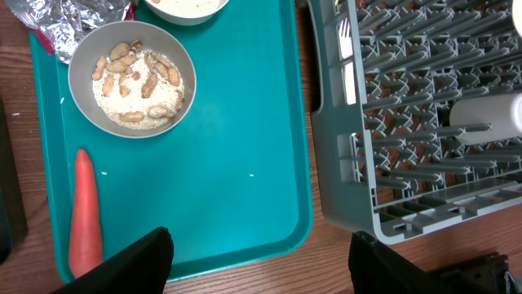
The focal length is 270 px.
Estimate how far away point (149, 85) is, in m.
0.30
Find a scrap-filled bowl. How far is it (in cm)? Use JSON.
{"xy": [122, 32], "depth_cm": 27.6}
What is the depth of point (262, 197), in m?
0.36
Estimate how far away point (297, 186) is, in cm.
37.5
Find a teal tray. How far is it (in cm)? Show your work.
Pixel: (227, 193)
Opposite edges: (43, 154), (305, 128)
Apparent size = √((305 − 43)² + (154 − 128)²) = 263 px
Physical size ≈ 30.4 cm
Distance = focal length × physical size / apparent size = 270 × 30.4 / 263 = 31.2 cm
